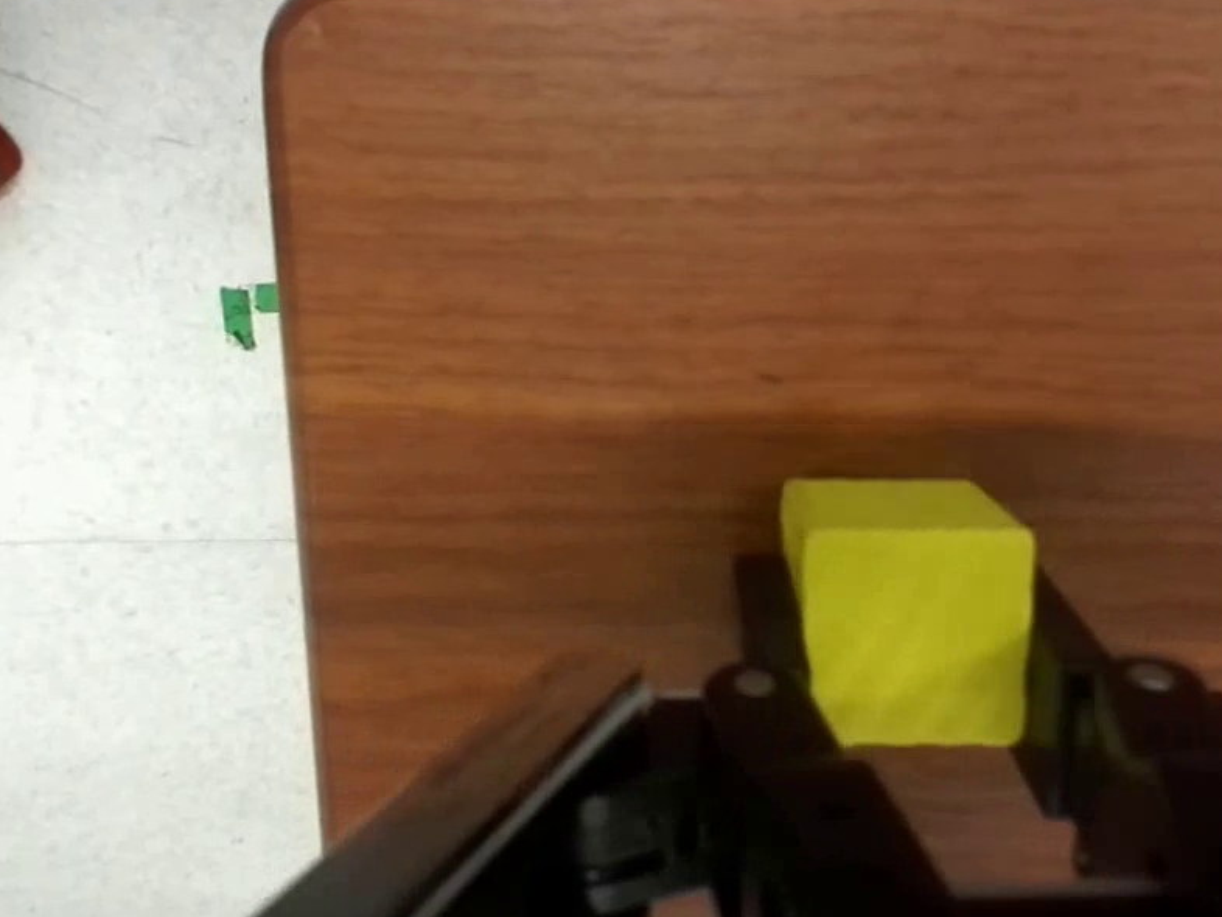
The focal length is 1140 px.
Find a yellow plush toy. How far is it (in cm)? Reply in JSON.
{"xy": [918, 634], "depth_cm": 14.3}
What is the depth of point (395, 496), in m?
0.171
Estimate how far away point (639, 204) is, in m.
0.159
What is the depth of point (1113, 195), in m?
0.155
